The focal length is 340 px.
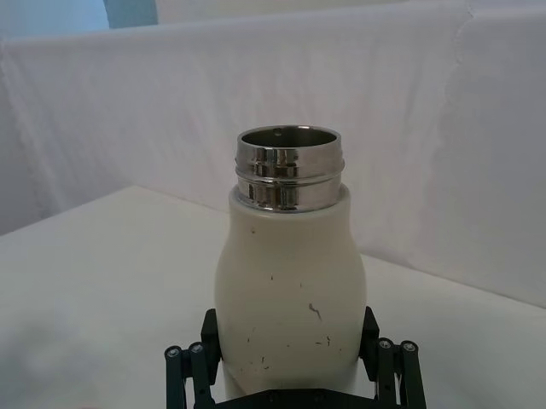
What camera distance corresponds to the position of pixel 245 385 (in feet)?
0.474

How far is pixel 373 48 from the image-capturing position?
1.152 feet

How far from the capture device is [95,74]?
2.087ft

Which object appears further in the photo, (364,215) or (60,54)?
(60,54)

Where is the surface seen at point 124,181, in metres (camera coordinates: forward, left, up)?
(0.740, 0.336, 0.062)

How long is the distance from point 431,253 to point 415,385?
30.7 cm

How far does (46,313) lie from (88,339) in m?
0.081

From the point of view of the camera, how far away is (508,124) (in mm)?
312

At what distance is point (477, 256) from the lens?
379 mm

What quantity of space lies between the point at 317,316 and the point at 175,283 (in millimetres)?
338

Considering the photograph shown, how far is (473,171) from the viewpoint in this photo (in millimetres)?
344

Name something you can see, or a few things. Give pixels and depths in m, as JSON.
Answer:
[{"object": "cream bottle", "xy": [290, 290], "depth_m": 0.126}]

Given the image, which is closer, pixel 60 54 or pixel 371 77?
pixel 371 77

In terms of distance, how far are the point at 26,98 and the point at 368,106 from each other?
0.864 metres

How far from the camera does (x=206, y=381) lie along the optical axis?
138 millimetres

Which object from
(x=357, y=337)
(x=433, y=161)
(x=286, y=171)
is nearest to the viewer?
(x=286, y=171)

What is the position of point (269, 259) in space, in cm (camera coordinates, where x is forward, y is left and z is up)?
(12.4, 0.3, -1.8)

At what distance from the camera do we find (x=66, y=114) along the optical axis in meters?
0.759
